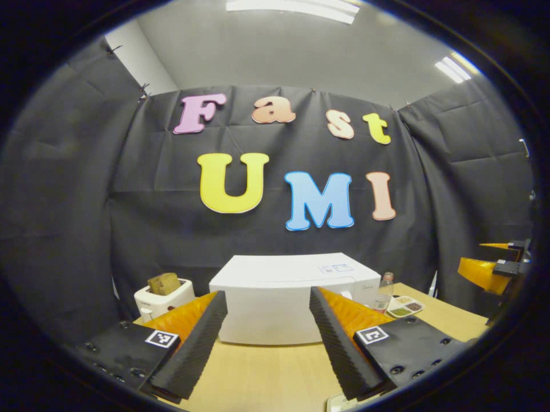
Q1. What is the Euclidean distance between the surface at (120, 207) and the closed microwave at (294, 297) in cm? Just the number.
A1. 91.8

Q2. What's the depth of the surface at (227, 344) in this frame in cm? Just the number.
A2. 37.5

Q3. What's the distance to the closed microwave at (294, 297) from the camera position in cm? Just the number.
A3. 37.8

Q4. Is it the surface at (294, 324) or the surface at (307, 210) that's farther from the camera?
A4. surface at (307, 210)

